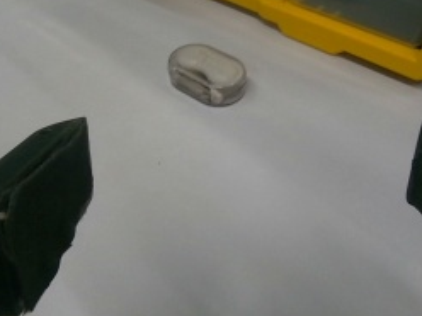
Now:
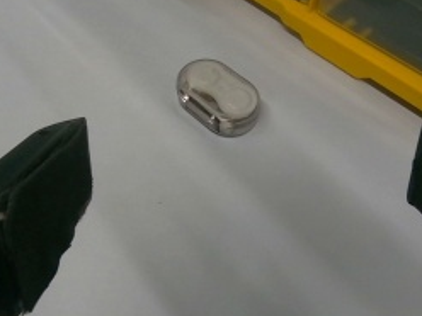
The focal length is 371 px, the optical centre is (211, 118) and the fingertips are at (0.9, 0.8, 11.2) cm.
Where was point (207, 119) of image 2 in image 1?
[198, 90]
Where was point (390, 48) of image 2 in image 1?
[358, 21]
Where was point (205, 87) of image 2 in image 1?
[194, 65]
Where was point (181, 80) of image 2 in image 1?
[172, 62]
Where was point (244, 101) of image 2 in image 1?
[231, 72]
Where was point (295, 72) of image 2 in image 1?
[276, 54]
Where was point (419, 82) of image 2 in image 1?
[388, 45]
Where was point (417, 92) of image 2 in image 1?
[387, 53]
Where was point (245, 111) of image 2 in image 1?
[234, 80]
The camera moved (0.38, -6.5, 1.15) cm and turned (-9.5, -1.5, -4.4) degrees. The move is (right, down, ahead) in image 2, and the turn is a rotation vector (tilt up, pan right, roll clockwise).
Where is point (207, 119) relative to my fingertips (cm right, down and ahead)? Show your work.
Same point in image 1: (198, 90)
Lens distortion: small
Without the rotation = (198, 90) rotated by (9.5, 1.5, 4.4) degrees = (212, 26)
Parallax in y = 26 - 119 = -93 px
Pixels from centre = 26 - 118 = -92 px
Depth = (focal length · move down - pixels from centre · move ahead) / parallax = (371 · (-6.5) - (-92) · 1.15) / (-93) = (-2411.5 - (-105.8)) / (-93) = -2305.7 / (-93) = 24.8 cm
Right of the camera = (x - centre x) · depth / focal length = (207 - 211) · 24.8 / 371 = -0.3 cm
Down from the camera = (y - centre y) · depth / focal length = (119 - 118) · 24.8 / 371 = 0.1 cm
From the fingertips = (right, down, depth) - fingertips = (-0.3, 0.1, 24.8) - (0.9, 0.8, 11.2) = (-1.2, -0.7, 13.6) cm
If I closed now, would that point be between the fingertips? no
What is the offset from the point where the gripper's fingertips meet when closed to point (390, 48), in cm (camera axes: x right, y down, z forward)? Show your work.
Same point in image 1: (358, 21)
Lens distortion: small
Without the rotation = (358, 21) rotated by (9.5, 1.5, 4.4) degrees = (388, -37)
Parallax in y = -37 - 48 = -85 px
Pixels from centre = -37 - 118 = -155 px
Depth = (focal length · move down - pixels from centre · move ahead) / parallax = (371 · (-6.5) - (-155) · 1.15) / (-85) = (-2411.5 - (-178.25)) / (-85) = -2233.25 / (-85) = 26.3 cm
Right of the camera ≈ 12.8 cm
Down from the camera ≈ -5.0 cm
From the fingertips = (right, down, depth) - fingertips = (12.8, -5.0, 26.3) - (0.9, 0.8, 11.2) = (11.9, -5.8, 15.1) cm
If I closed now, would that point be between the fingertips? no
